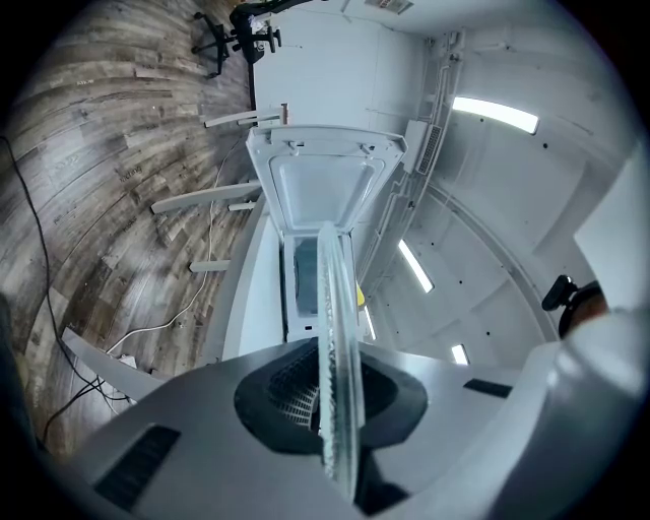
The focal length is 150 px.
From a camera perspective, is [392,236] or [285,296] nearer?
[285,296]

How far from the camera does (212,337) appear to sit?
18.2 centimetres

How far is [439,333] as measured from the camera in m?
2.641

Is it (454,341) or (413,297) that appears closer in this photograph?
(454,341)

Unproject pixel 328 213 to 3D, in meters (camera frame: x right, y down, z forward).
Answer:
(0.007, -0.129, 0.416)

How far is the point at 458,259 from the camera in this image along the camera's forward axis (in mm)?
2289

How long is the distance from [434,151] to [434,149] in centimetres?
3.6

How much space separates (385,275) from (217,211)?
4.354 metres

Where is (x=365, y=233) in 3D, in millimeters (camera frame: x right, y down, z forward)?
(1044, -716, 3983)

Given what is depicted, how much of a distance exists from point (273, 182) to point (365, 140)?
0.559 feet

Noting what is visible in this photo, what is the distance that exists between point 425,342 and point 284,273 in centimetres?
401.1

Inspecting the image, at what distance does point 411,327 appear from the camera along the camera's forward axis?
3488 millimetres

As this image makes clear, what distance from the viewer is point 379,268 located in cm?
454.0

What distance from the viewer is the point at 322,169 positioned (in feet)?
0.788

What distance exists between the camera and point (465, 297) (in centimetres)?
213.6

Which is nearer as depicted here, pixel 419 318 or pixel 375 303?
pixel 419 318

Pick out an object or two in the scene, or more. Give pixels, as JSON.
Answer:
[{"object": "glass turntable plate", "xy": [332, 326]}]

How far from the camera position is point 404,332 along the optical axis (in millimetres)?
3740
